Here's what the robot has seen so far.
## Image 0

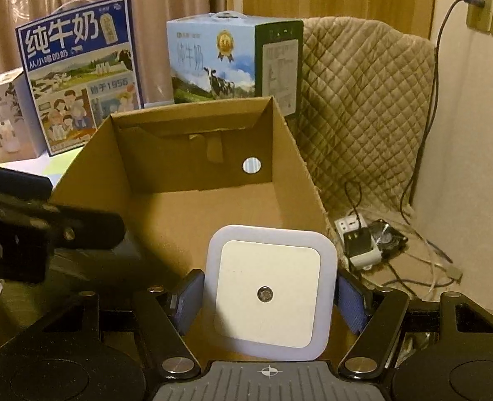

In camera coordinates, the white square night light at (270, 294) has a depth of 129 mm.
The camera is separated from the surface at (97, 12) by 436 mm.
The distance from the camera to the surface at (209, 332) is 128 mm.
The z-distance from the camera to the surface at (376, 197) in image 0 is 831 mm.
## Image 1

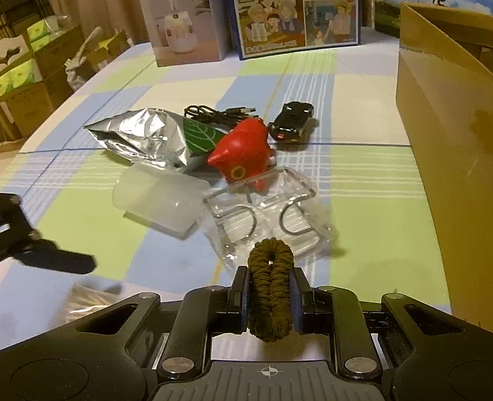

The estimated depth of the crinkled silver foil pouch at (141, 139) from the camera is 311 mm.
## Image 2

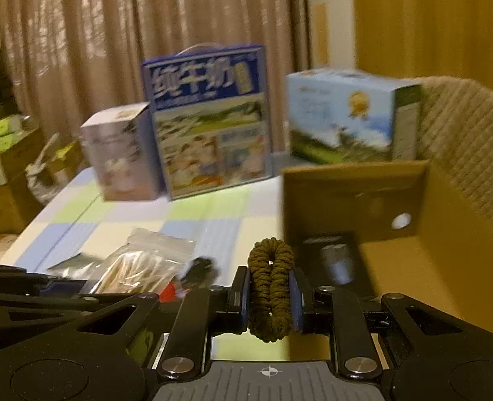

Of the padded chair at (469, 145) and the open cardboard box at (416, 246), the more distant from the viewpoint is the padded chair.
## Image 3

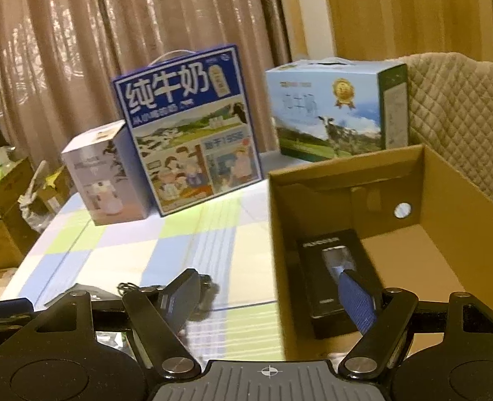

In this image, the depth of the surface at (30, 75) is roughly 1357 mm.
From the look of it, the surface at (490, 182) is 689 mm from the camera.
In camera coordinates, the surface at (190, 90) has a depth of 512 mm.
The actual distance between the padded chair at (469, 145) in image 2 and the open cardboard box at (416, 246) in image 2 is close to 459 mm.
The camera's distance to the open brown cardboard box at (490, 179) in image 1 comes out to 112 mm.
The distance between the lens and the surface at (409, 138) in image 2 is 546 mm.
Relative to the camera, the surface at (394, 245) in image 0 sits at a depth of 713 mm.
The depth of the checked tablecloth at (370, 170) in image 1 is 260 mm.
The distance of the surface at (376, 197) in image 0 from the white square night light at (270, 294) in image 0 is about 789 mm.
